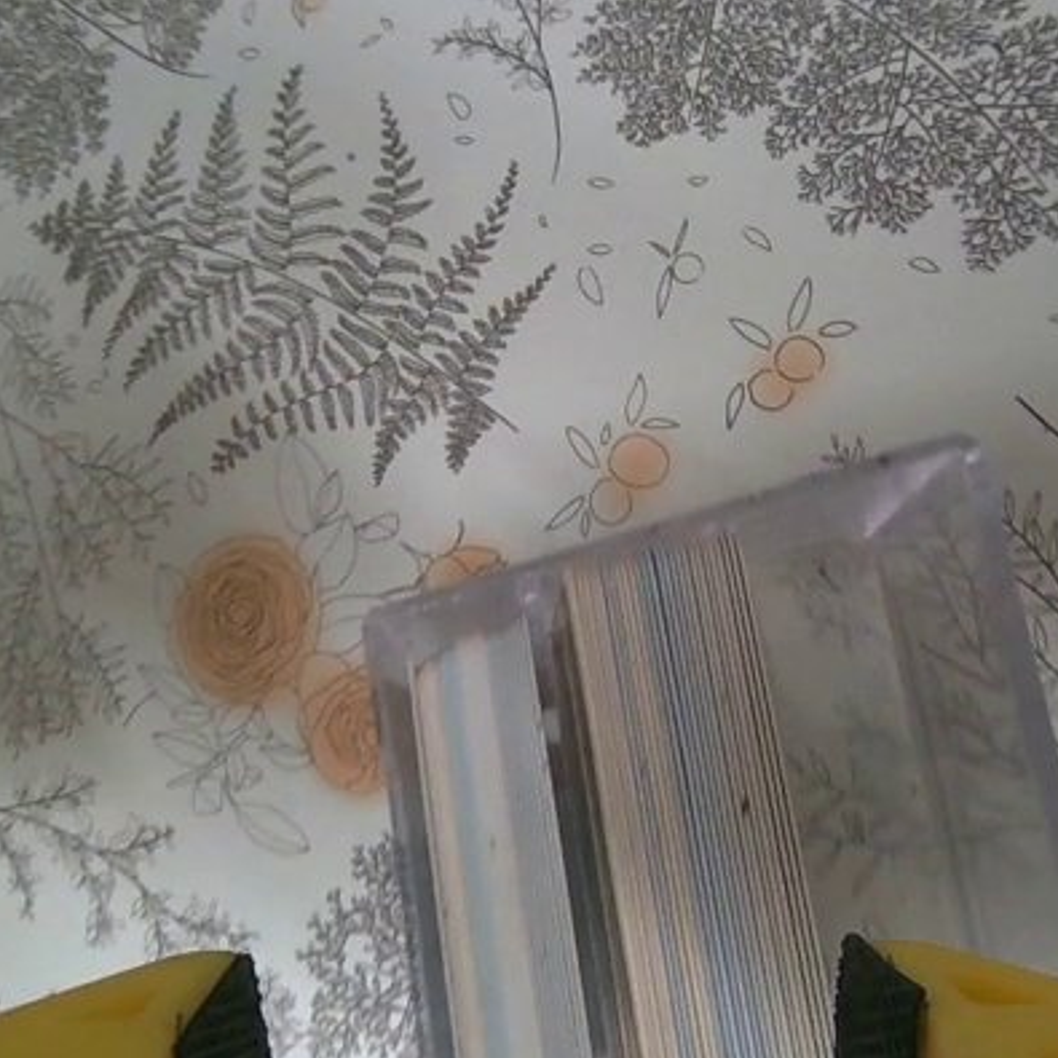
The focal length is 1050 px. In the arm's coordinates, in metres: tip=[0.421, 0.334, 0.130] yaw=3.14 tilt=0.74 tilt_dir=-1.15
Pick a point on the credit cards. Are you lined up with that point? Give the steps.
Credit cards: pixel (708, 866)
Where the gripper would land if lowered vertically: (660, 947)
Offset right in the picture ≈ 0.007 m
Offset up in the picture ≈ 0.010 m
Picture right, in the arm's axes = (cos(yaw), sin(yaw)) = (cos(3.14), sin(3.14)) = (-1.000, 0.002)
Picture up, in the arm's axes = (-sin(yaw), cos(yaw)) = (-0.002, -1.000)
Move = offset right · picture right + offset up · picture up = 0.007 · (-1.000, 0.002) + 0.010 · (-0.002, -1.000) = (-0.007, -0.010) m
New position = tip + move = (0.421, 0.334) + (-0.007, -0.010) = (0.414, 0.324) m
Distance to move = √((-0.007)² + (-0.010)²) = 0.012 m
Lined up (within 0.02 m)? 0.012 < 0.02, so yes
